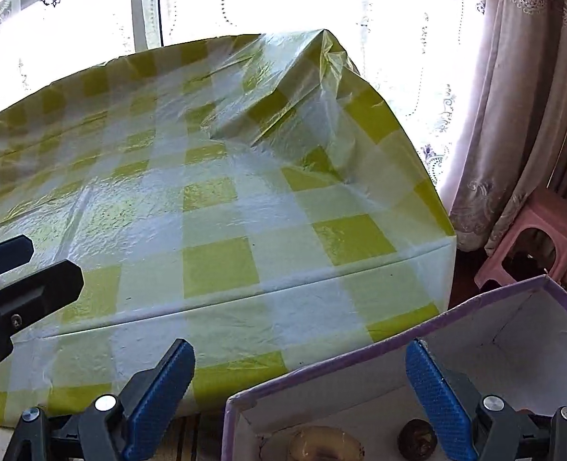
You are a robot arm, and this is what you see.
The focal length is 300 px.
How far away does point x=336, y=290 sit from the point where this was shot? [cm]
That's 20 centimeters.
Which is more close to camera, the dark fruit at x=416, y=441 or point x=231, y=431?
Pretty sure it's point x=231, y=431.
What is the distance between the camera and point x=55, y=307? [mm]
93 millimeters, roughly.
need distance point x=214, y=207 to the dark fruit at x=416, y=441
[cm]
They're about 28 centimeters apart.
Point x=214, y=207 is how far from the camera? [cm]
The depth is 29 centimeters.
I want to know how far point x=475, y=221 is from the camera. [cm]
About 95 centimeters from the camera.
